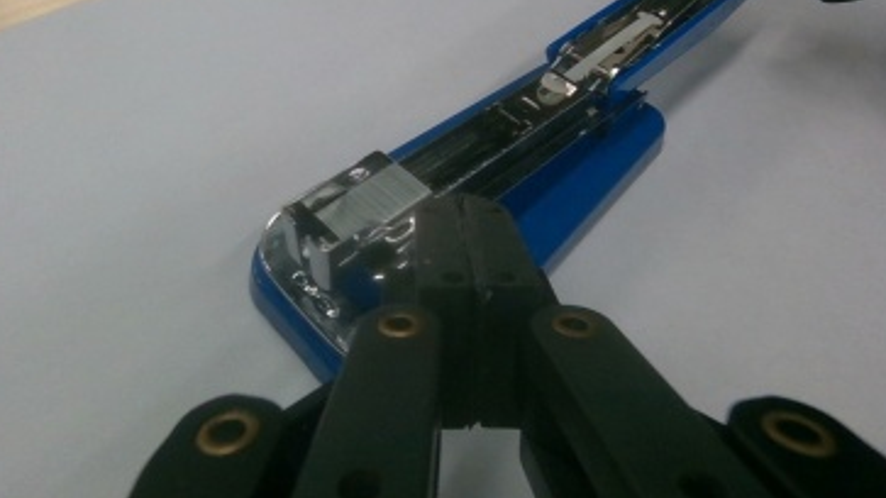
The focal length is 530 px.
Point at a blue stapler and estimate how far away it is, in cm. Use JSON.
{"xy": [543, 150], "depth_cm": 14.1}
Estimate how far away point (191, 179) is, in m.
0.162
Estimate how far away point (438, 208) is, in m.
0.095
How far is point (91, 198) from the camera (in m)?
0.156
